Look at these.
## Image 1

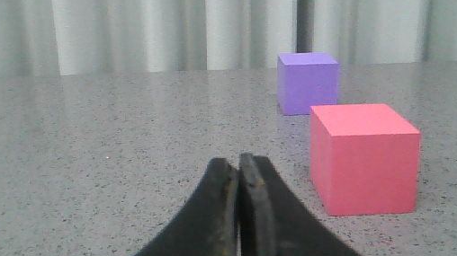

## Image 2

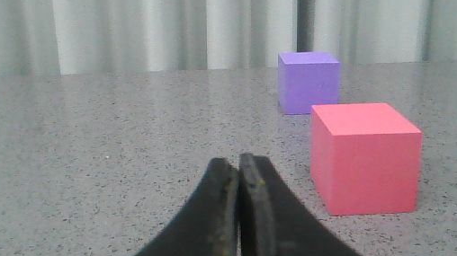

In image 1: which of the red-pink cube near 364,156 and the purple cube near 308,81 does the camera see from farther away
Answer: Probably the purple cube.
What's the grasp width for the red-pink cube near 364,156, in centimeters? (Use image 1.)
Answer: It measures about 8.0 cm.
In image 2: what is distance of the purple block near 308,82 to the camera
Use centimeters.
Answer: About 49.7 cm.
